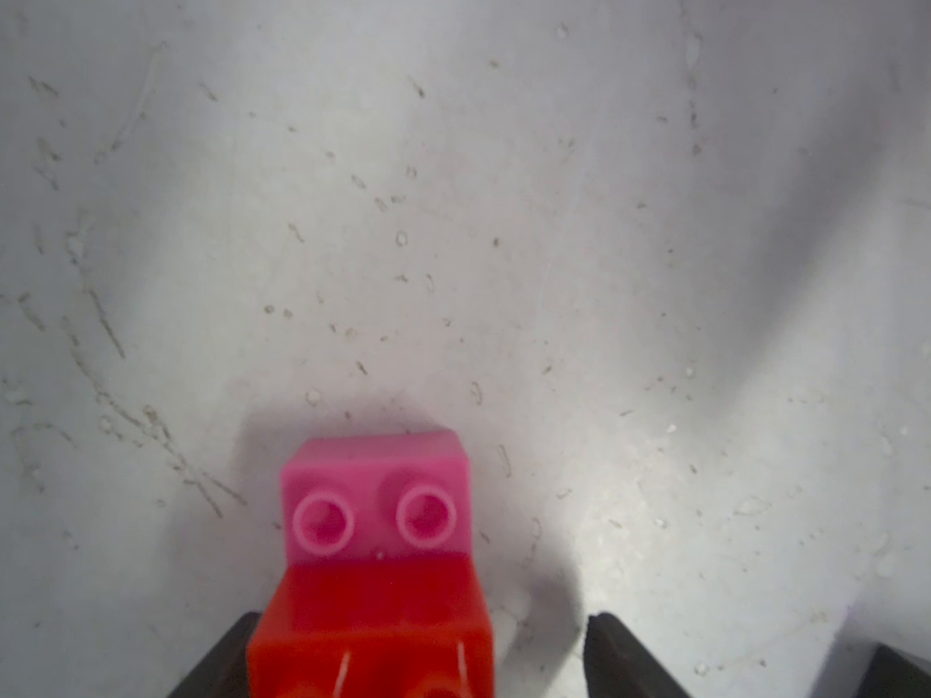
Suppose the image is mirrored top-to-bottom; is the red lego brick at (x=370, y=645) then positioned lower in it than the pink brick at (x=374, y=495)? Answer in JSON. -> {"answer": "no"}
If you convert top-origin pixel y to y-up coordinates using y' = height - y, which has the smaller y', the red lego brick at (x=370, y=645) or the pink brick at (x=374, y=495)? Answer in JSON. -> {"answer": "the red lego brick"}
